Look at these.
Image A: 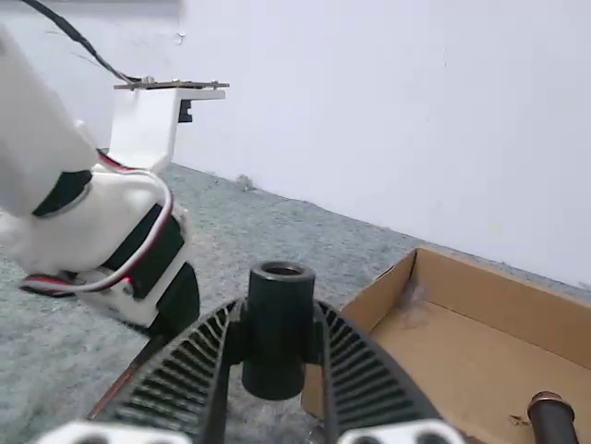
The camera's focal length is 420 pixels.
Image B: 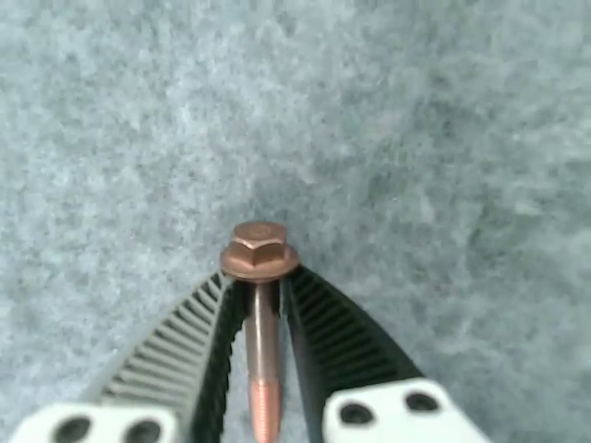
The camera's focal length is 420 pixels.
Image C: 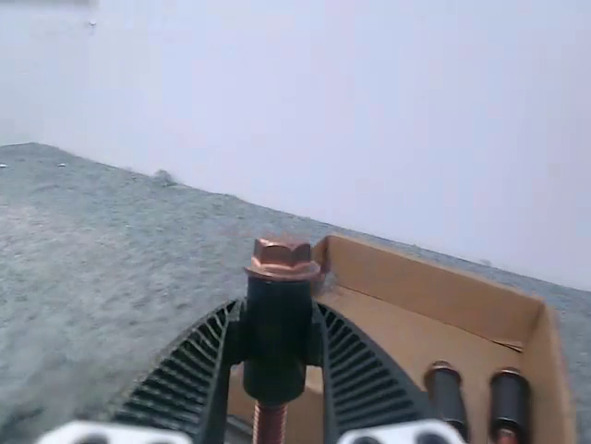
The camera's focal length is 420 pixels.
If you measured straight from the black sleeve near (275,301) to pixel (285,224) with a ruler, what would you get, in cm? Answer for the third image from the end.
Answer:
Best guess: 33.9 cm.
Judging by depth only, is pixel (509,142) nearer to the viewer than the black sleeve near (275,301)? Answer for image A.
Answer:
No.
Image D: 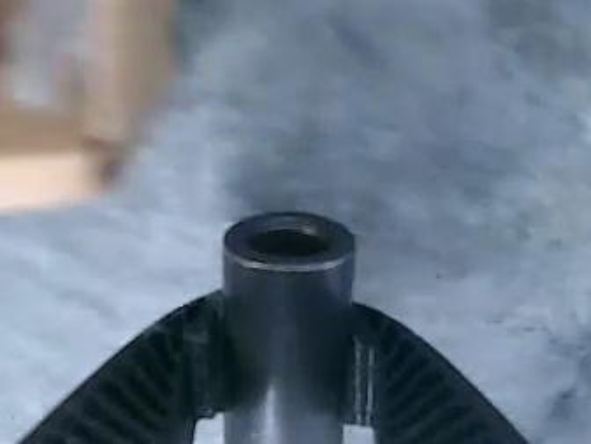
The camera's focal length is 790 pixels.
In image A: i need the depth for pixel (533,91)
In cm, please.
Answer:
37.8 cm.
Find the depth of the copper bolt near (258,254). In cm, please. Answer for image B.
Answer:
Estimated at 10.7 cm.
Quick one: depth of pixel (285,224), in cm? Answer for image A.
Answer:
Looks like 44.9 cm.
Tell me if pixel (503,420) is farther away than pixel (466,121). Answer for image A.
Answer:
No.
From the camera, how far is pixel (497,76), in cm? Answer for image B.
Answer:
Estimated at 11.7 cm.
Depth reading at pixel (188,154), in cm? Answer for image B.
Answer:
11.9 cm, roughly.
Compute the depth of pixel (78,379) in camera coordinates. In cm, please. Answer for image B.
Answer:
13.1 cm from the camera.
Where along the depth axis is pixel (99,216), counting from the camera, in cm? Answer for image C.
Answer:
It's about 41.6 cm away.
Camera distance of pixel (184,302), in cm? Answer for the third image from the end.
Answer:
About 10.4 cm.
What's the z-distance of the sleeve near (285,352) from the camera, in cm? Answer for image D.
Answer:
I'd estimate 11.1 cm.
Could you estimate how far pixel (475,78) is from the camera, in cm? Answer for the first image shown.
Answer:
It's about 39.9 cm away.
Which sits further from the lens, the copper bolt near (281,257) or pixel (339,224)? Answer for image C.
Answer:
Pixel (339,224) is further away.
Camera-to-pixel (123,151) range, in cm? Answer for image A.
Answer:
Close to 17.9 cm.
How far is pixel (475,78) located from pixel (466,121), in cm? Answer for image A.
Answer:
Estimated: 4.1 cm.
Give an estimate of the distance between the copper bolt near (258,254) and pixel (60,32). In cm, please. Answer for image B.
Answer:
I'd say 8.1 cm.
